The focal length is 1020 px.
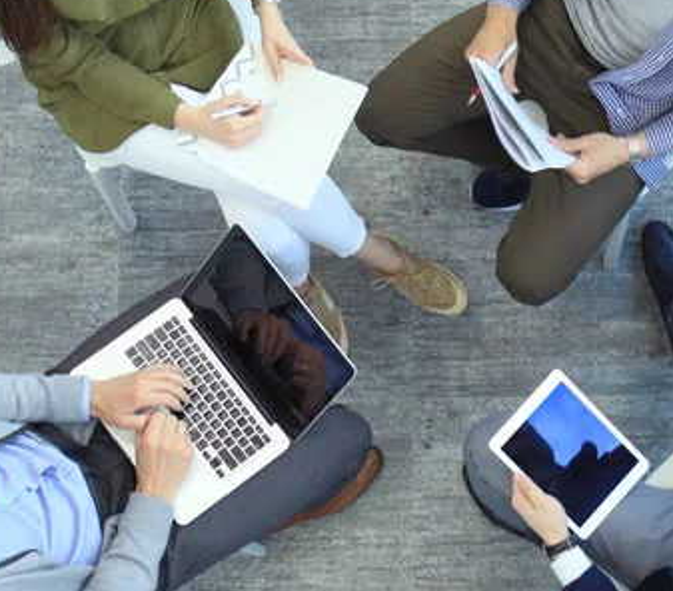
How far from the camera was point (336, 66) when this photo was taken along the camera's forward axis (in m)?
2.39

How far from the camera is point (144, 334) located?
1778 millimetres

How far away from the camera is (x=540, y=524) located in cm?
169

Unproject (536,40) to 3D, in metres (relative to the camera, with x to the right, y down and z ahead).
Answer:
(0.38, -0.48, 1.93)

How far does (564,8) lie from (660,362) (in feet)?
2.67

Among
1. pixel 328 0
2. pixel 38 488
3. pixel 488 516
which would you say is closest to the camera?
pixel 38 488

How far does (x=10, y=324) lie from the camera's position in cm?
229

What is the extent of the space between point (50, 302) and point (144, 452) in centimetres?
75

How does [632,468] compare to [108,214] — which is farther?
[108,214]

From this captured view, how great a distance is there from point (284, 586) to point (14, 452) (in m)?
0.79

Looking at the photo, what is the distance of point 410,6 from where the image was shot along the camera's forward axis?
2.40 metres

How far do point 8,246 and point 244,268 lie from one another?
810 mm

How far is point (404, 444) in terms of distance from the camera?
2.22 meters

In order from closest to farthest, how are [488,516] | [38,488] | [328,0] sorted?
[38,488] < [488,516] < [328,0]

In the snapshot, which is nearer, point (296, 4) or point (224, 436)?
point (224, 436)

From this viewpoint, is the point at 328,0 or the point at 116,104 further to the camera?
the point at 328,0

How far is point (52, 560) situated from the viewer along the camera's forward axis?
150cm

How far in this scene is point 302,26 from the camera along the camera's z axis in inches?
94.3

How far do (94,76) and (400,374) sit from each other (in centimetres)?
93

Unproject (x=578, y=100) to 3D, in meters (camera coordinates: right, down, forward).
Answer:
(0.46, -0.37, 1.93)

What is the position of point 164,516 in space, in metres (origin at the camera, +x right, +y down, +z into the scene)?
(-0.27, 0.35, 1.62)

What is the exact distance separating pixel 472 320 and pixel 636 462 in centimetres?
60

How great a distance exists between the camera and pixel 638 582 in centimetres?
179
